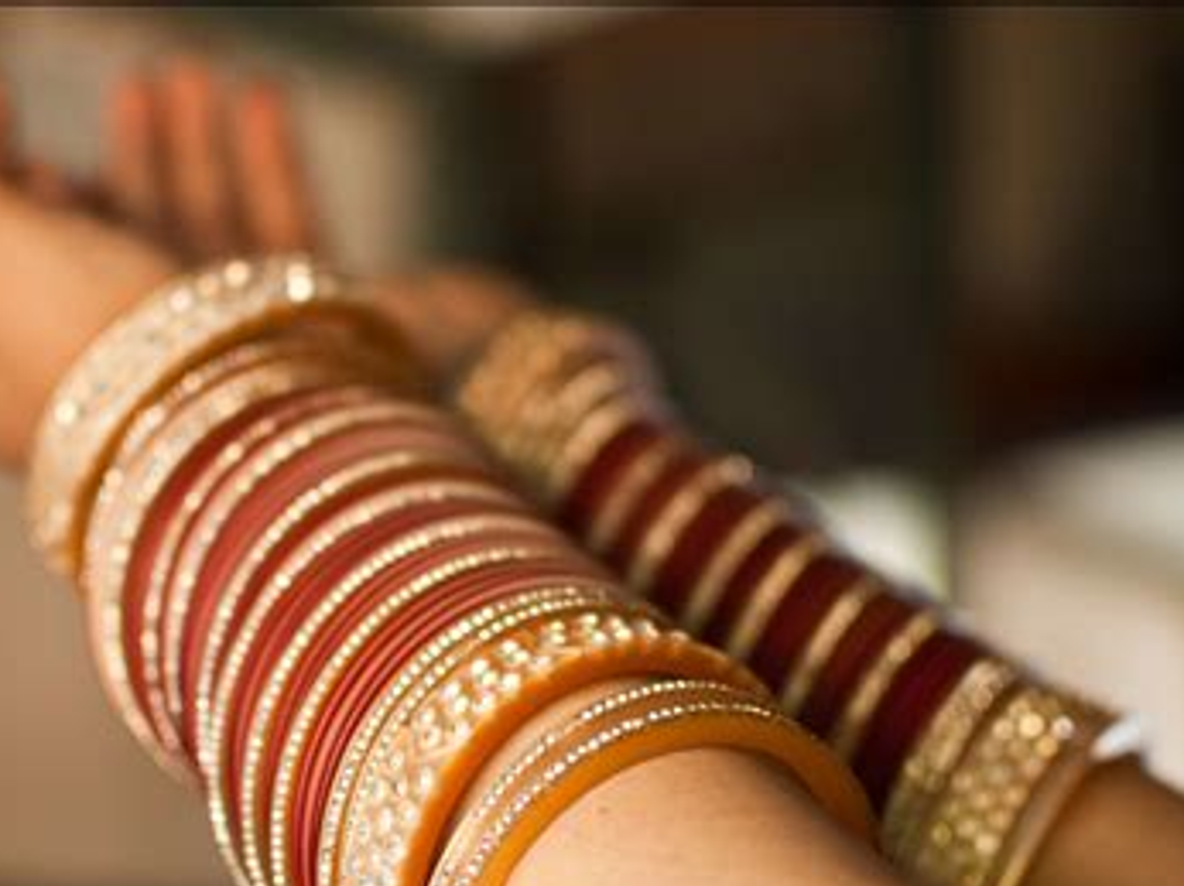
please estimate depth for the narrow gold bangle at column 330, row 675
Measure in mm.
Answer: 401
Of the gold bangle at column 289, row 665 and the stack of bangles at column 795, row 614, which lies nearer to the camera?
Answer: gold bangle
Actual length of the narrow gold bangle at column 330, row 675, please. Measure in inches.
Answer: 2.4
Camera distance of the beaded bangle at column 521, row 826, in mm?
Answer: 370
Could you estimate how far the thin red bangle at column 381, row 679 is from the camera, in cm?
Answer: 39.4
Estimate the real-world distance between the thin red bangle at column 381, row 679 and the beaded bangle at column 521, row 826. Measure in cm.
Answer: 3.6
